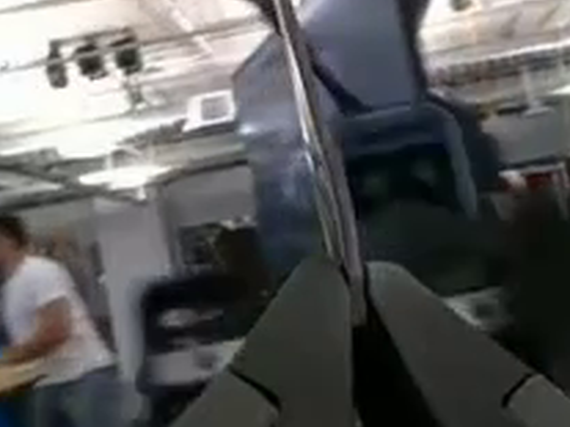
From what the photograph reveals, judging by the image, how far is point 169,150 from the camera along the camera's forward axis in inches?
199.18

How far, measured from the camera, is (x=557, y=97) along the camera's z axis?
512.6 cm

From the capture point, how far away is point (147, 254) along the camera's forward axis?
4.944 m

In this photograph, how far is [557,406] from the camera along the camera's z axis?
7.1cm

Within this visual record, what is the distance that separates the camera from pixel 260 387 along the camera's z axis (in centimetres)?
7.3

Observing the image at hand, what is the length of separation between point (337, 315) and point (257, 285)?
21.2 centimetres

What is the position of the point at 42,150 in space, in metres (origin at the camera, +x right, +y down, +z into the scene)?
(-1.375, -0.363, 4.993)

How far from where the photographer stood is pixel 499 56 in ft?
16.900

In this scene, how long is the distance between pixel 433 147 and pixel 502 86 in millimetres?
5010

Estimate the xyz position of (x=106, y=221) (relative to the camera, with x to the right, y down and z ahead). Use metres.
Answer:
(-1.001, 0.040, 4.957)

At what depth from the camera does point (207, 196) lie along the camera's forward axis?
5.026m

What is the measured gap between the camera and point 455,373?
3.00 inches

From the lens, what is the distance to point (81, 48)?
5052mm

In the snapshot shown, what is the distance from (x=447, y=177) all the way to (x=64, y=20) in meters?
4.993

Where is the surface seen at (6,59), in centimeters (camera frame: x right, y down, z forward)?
(-158.4, -87.9, 496.8)
